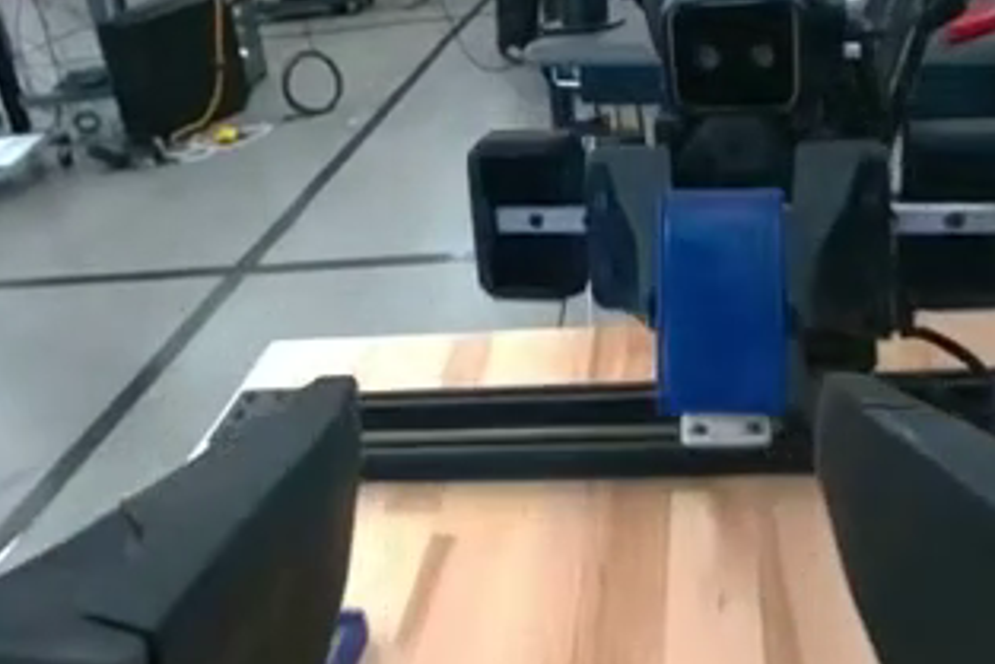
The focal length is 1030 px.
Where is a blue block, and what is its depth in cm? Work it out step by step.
Pixel: (723, 303)
Endpoints: (721, 192), (721, 411)
Apparent size = 411 - 192 = 219 px
Real size ~ 5.7 cm
Distance from the camera = focal length * real size / apparent size = 1030 * 5.7 / 219 = 26.8 cm
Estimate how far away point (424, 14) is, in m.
5.491
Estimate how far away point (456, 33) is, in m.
5.171
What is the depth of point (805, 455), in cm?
56.3
